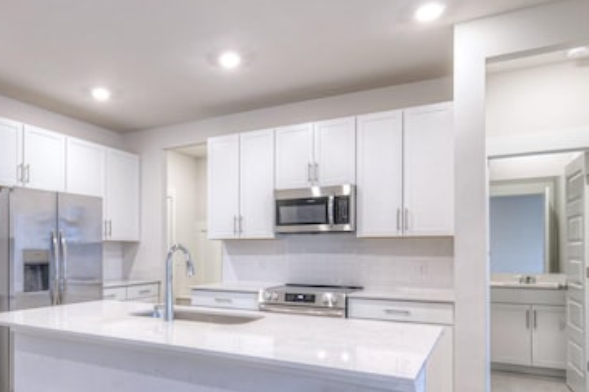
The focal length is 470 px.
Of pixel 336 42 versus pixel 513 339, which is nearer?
pixel 336 42

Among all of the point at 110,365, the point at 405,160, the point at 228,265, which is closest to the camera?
the point at 110,365

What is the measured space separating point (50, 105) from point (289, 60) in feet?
7.92

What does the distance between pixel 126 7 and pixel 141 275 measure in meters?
3.25

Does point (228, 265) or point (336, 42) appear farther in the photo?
point (228, 265)

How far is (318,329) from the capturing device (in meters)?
2.04

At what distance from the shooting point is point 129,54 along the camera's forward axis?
11.0 feet

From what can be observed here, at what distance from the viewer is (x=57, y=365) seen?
7.00ft

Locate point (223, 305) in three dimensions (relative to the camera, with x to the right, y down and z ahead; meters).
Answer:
(-0.65, 1.00, 4.09)

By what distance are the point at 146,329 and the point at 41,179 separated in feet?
9.08

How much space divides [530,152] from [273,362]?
328 cm

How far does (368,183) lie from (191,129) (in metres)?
2.14

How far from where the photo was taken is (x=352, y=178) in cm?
410

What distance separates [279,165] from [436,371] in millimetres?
2134

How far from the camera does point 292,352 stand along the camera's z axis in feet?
5.19

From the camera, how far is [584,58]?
4.10 metres

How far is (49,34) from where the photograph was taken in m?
2.97

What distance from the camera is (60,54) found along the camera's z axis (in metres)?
3.26

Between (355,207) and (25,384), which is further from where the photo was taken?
(355,207)

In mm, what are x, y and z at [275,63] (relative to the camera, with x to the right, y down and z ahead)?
(-179, -995, 3728)

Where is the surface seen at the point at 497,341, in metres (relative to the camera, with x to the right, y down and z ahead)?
(2.01, 1.50, 5.01)

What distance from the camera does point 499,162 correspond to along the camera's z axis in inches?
209

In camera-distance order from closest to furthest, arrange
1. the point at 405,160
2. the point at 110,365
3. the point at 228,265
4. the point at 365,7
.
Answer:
the point at 110,365 → the point at 365,7 → the point at 405,160 → the point at 228,265
